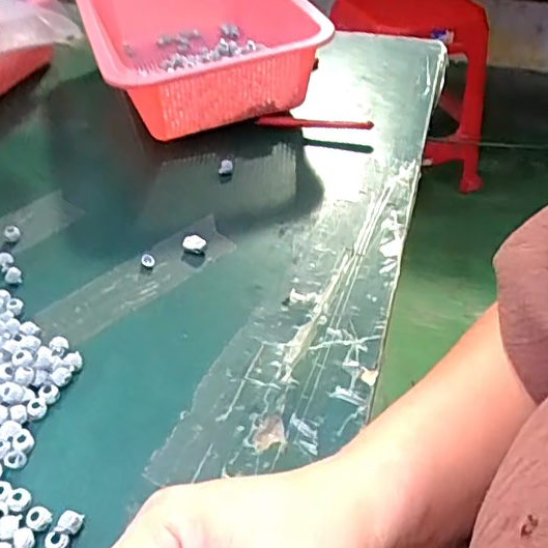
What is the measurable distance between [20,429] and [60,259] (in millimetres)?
136

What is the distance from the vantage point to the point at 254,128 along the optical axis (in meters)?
0.53

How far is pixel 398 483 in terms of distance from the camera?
22.4cm

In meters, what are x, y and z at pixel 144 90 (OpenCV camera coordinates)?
(-0.099, -0.140, 0.470)

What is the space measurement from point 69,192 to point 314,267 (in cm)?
20.7

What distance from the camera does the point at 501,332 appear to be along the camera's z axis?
0.29 metres

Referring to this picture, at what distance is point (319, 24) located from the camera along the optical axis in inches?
19.17

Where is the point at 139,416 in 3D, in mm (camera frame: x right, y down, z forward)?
(-73, 78, 343)

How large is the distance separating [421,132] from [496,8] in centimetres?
155.5

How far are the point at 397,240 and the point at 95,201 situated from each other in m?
0.23

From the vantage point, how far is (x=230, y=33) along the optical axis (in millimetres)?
633

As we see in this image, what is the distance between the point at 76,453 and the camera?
328mm

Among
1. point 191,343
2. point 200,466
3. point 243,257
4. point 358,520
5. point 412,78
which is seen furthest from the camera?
point 412,78

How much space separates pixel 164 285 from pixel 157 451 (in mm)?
120

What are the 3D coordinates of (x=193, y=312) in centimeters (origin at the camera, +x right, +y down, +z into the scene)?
(-5.1, 2.4, 39.6)

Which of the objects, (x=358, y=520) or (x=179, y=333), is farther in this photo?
(x=179, y=333)

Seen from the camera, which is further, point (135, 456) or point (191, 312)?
point (191, 312)

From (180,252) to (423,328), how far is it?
0.98 meters

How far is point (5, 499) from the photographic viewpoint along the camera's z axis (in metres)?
0.30

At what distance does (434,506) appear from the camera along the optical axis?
0.769 ft

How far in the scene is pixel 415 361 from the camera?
4.130ft

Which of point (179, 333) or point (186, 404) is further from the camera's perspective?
point (179, 333)

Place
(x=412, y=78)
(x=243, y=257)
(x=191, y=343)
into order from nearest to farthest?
(x=191, y=343)
(x=243, y=257)
(x=412, y=78)
